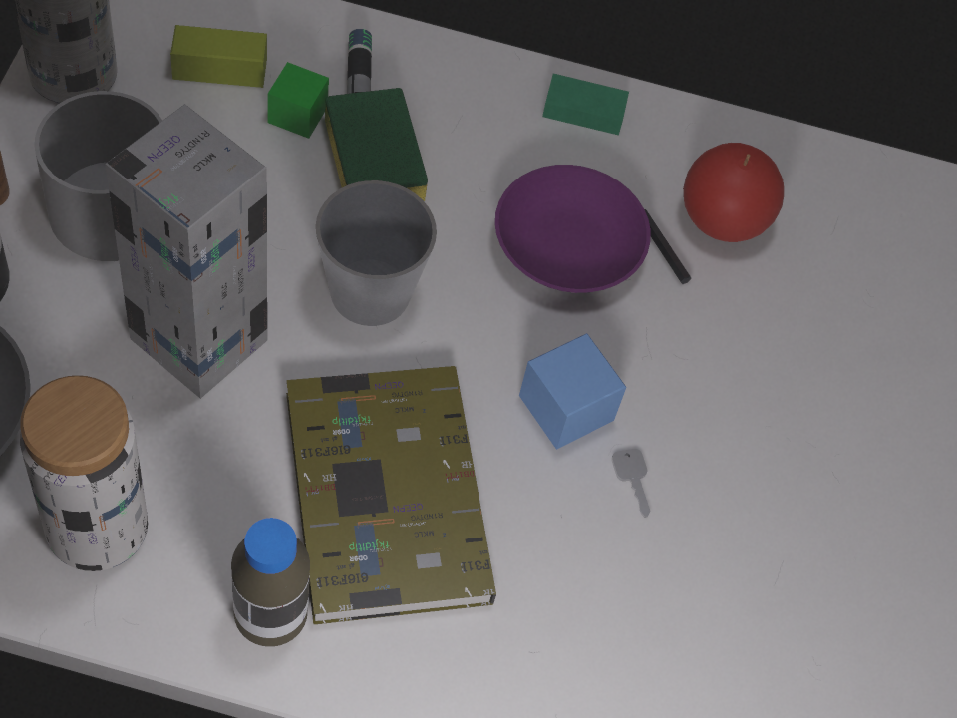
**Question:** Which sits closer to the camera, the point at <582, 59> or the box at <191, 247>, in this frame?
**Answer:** box at <191, 247>

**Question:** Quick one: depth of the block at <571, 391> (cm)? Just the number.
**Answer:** 107.9

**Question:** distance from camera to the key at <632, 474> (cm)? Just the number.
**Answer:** 110.3

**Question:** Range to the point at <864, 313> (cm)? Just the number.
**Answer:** 119.8

